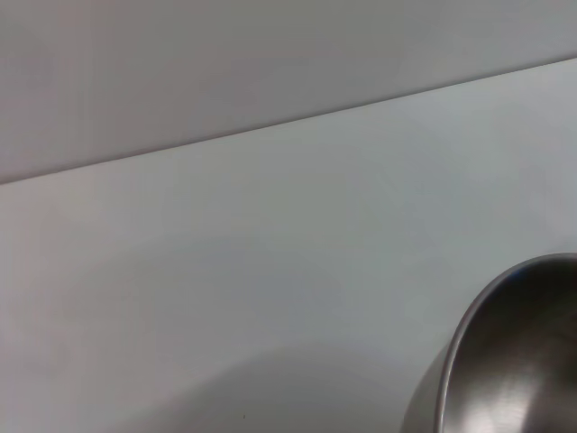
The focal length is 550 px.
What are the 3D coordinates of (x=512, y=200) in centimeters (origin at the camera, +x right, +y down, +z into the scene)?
(19.3, -1.5, 46.6)

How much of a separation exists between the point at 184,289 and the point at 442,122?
30.0 cm

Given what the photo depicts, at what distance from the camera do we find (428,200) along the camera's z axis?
0.44 meters

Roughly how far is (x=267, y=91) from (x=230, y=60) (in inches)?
1.93

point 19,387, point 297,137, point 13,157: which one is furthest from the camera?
point 297,137

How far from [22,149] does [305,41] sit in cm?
20.4

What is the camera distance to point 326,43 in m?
0.41

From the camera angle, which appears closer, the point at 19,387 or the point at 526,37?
the point at 19,387

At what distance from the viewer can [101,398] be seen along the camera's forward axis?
0.29 metres

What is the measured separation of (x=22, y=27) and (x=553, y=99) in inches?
19.96

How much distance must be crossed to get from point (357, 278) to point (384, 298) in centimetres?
2.2

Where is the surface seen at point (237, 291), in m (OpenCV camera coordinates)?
(-0.028, 0.046, 0.348)

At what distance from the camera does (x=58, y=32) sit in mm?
301

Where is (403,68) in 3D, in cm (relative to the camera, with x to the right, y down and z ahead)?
(10.6, -13.2, 48.4)

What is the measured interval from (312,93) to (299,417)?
0.835ft

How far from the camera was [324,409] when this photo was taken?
0.32 metres

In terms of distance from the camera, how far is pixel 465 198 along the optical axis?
0.46 meters

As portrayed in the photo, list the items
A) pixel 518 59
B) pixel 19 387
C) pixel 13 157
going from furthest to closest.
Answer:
pixel 518 59, pixel 13 157, pixel 19 387

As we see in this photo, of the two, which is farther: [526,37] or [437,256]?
[526,37]

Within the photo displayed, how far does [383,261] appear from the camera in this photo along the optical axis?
0.39m

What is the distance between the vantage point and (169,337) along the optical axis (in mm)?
318

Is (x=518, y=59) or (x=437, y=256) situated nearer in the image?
(x=437, y=256)

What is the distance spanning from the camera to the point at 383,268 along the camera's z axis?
0.39 metres
